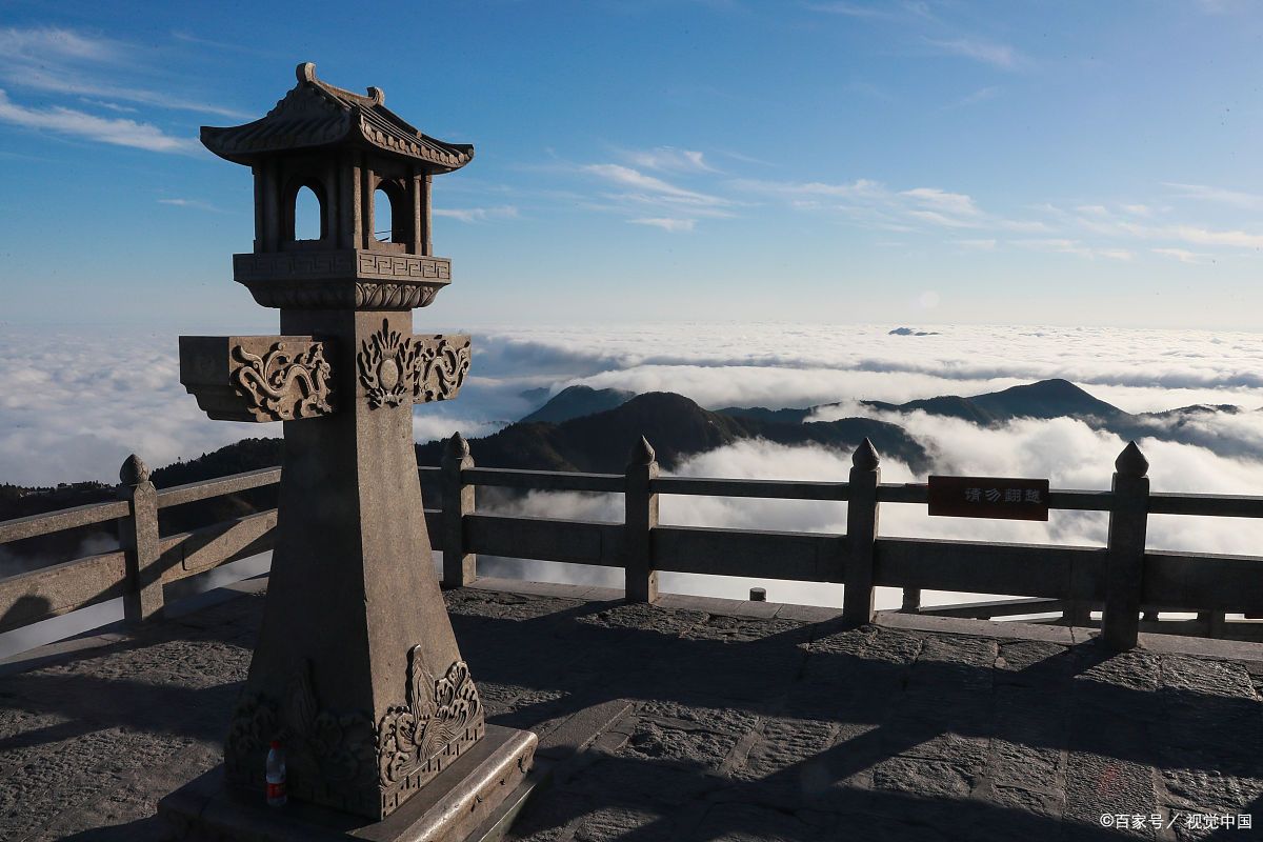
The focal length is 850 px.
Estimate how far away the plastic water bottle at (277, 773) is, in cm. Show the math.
Edges: (276, 740), (276, 806)
Real size ≈ 35.5 cm
Apparent size = 806 − 740 = 66 px
Distance from the camera = focal length × real size ÷ apparent size = 850 × 35.5 ÷ 66 = 457.2 cm
